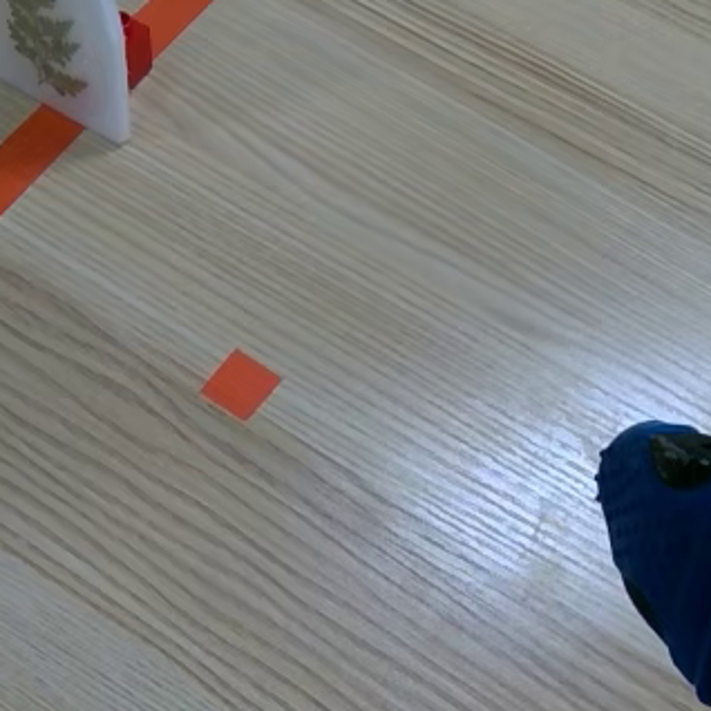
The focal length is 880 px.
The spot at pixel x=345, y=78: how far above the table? It's 0.0 centimeters up.
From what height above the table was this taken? It's 27.2 centimeters up.
